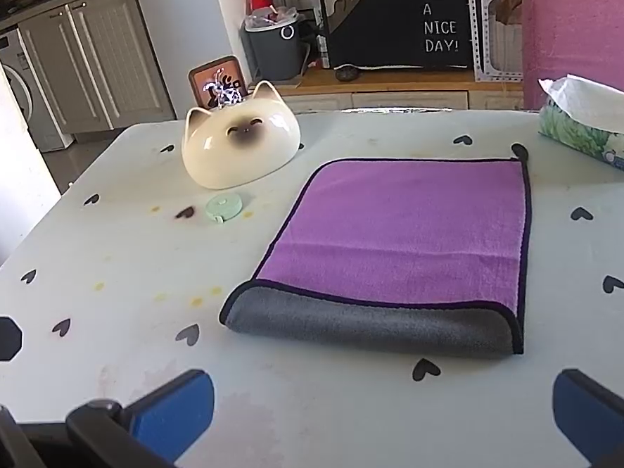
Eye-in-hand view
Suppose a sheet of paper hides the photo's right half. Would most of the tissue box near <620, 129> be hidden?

yes

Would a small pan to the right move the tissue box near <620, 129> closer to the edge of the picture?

no

